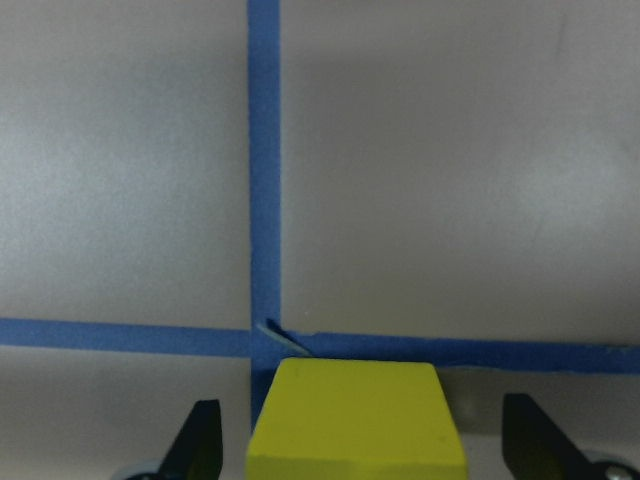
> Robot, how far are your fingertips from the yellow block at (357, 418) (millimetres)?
32 millimetres
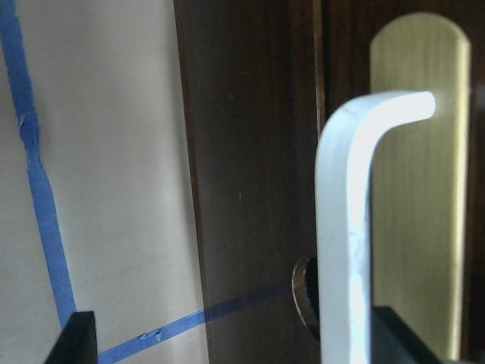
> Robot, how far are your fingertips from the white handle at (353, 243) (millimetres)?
63 millimetres
